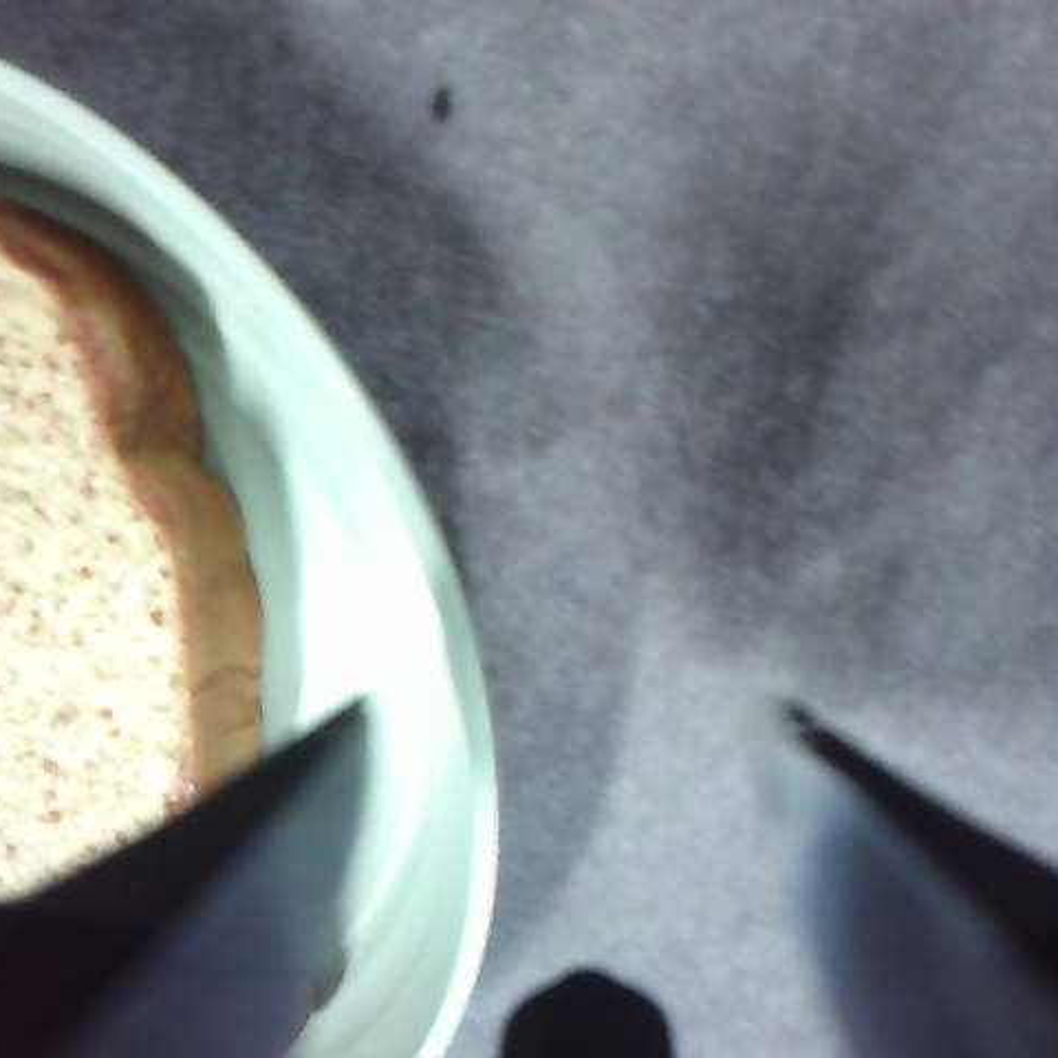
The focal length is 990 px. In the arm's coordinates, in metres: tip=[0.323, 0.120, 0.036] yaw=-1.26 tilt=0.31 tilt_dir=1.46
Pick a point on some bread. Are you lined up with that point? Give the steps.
Bread: pixel (3, 574)
Where the gripper would land: (630, 676)
Gap right in the image ≈ -0.091 m
Gap up in the image ≈ 0.014 m
Image right, in the arm's axes = (cos(yaw), sin(yaw)) = (cos(-1.26), sin(-1.26)) = (0.306, -0.952)
Image up, in the arm's axes = (-sin(yaw), cos(yaw)) = (0.952, 0.306)
Move = gap right × image right + gap up × image up = -0.091 × (0.306, -0.952) + 0.014 × (0.952, 0.306) = (-0.015, 0.091) m
New position = tip + move = (0.323, 0.120) + (-0.015, 0.091) = (0.308, 0.211) m
Length of the move = √((-0.015)² + 0.091²) = 0.092 m
Lined up (within 0.02 m)? 0.092 ≥ 0.02, so no
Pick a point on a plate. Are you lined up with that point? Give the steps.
Plate: pixel (400, 640)
Where the gripper would land: (630, 676)
Gap right in the image ≈ -0.034 m
Gap up in the image ≈ 0.005 m
Image right, in the arm's axes = (cos(yaw), sin(yaw)) = (cos(-1.26), sin(-1.26)) = (0.306, -0.952)
Image up, in the arm's axes = (-sin(yaw), cos(yaw)) = (0.952, 0.306)
Move = gap right × image right + gap up × image up = -0.034 × (0.306, -0.952) + 0.005 × (0.952, 0.306) = (-0.006, 0.034) m
New position = tip + move = (0.323, 0.120) + (-0.006, 0.034) = (0.317, 0.154) m
Length of the move = √((-0.006)² + 0.034²) = 0.035 m
Lined up (within 0.02 m)? 0.035 ≥ 0.02, so no
